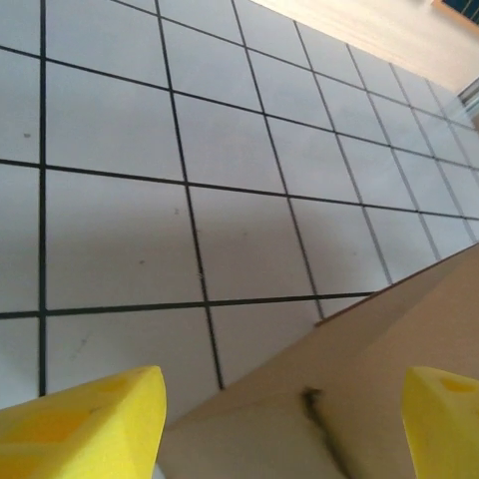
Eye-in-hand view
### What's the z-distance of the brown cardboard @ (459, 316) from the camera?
about 6.6 inches

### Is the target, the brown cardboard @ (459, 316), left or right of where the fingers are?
right

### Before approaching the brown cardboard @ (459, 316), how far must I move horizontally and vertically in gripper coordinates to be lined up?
3.0 inches right / 1.2 inches down

